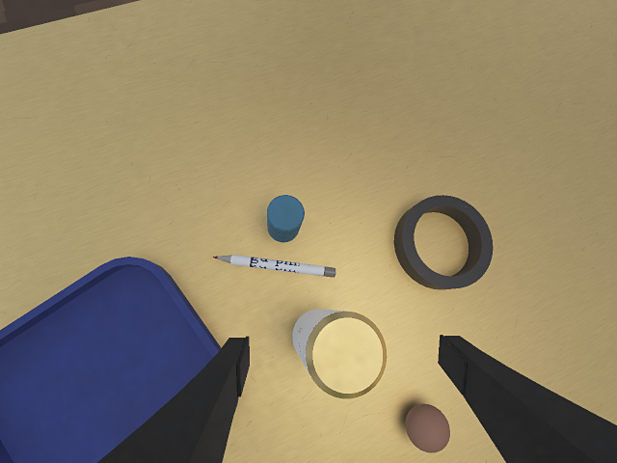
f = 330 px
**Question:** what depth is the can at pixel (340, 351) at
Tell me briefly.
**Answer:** 0.205m.

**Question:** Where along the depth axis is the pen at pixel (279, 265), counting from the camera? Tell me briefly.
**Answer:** 0.336m, roughly.

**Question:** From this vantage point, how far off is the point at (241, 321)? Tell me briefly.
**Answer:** The point at (241, 321) sits about 0.330m away.

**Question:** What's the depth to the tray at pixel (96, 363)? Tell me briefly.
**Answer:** That's 0.304m.

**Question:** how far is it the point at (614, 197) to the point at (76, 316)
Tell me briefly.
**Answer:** About 0.627m.

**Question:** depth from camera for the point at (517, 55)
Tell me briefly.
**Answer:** Depth: 0.445m.

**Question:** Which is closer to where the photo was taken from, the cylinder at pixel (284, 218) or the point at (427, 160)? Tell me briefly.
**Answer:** The cylinder at pixel (284, 218) is in front.

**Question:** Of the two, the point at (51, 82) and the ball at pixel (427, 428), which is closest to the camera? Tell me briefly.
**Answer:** The ball at pixel (427, 428) is nearer the lens.

